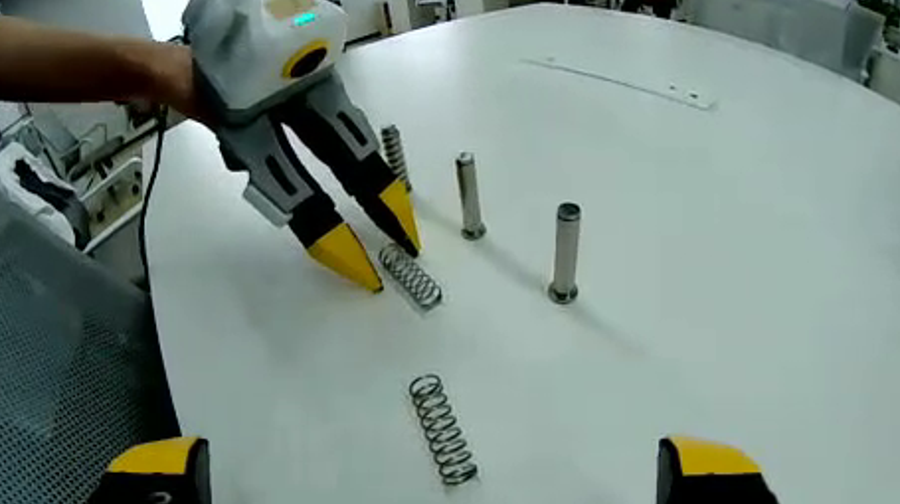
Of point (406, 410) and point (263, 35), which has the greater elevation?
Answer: Point (263, 35).
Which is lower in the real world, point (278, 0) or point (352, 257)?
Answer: Point (352, 257).
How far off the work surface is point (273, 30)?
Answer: 15.8 centimeters.
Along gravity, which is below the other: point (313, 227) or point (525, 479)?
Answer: Point (525, 479).
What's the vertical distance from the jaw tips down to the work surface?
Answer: 4.7 centimeters.
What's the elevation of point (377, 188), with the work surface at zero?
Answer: 4.8 centimeters.
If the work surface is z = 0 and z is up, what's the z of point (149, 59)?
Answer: 16.5 centimeters.
